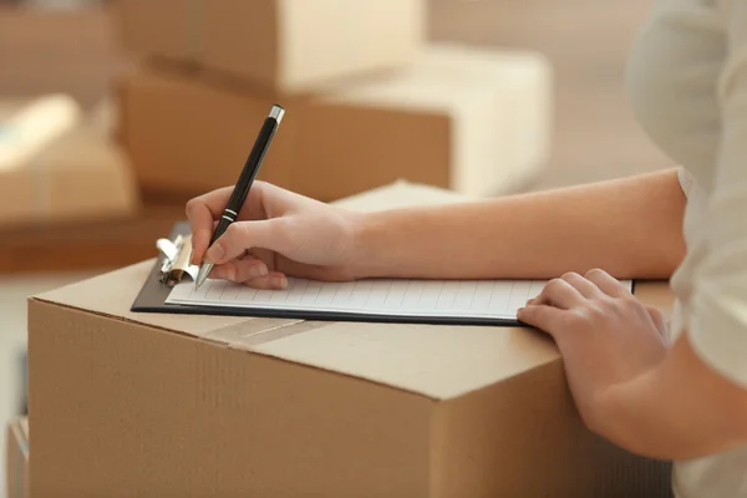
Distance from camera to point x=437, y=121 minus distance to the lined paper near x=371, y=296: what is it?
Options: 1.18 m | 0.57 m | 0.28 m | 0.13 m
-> 1.18 m
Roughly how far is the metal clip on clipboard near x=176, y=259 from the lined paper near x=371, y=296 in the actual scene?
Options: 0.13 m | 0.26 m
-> 0.13 m
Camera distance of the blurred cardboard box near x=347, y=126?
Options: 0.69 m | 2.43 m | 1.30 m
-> 2.43 m
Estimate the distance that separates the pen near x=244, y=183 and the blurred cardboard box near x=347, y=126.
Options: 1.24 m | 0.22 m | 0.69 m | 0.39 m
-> 1.24 m
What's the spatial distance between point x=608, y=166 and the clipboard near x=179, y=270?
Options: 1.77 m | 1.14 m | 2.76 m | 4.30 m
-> 1.77 m
